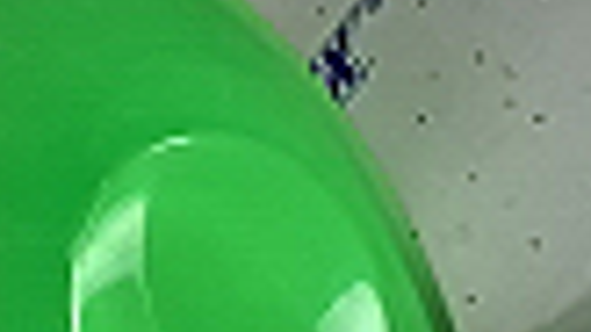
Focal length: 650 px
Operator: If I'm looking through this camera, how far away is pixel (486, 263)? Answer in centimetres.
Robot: Maybe 18.8 cm.
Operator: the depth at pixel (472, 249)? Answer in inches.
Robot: It's about 7.5 in away.
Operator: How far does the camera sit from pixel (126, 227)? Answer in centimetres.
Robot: The depth is 20.1 cm.
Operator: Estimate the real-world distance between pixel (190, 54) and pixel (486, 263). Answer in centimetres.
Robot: Around 10.3 cm.
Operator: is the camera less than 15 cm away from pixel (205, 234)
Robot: No.
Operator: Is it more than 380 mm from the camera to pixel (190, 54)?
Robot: No.
